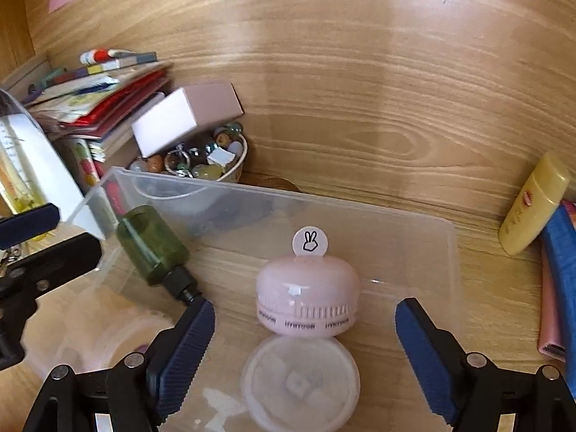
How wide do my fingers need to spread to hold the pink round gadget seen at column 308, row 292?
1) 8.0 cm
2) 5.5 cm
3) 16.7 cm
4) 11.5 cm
2
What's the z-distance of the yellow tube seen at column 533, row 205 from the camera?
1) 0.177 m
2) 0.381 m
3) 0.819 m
1
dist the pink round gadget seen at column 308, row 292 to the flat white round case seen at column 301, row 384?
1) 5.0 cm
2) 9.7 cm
1
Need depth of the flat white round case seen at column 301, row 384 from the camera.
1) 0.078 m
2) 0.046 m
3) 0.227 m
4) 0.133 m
4
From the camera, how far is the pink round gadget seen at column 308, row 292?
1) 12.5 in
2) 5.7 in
2
